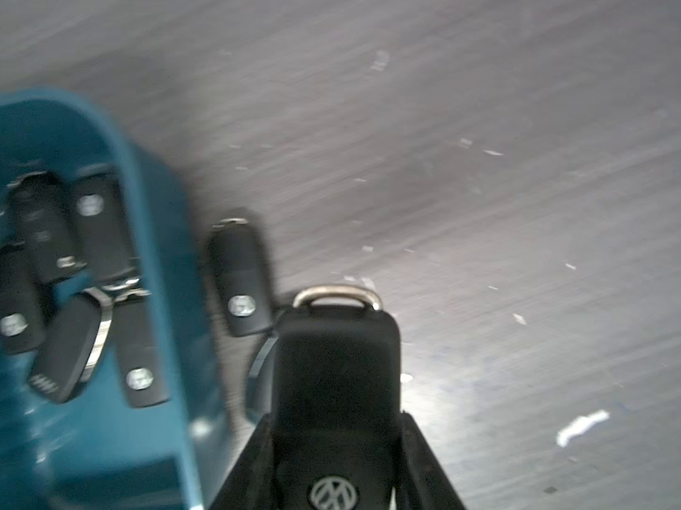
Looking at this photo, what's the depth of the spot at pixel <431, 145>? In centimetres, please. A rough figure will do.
19 centimetres
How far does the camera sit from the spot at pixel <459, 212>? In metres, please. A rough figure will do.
0.19 metres
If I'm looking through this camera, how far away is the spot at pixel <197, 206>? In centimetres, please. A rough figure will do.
21 centimetres
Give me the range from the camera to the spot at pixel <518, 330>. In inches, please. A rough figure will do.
8 inches
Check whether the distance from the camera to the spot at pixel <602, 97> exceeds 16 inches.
no
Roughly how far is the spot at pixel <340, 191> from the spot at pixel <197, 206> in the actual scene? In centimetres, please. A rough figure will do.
10 centimetres
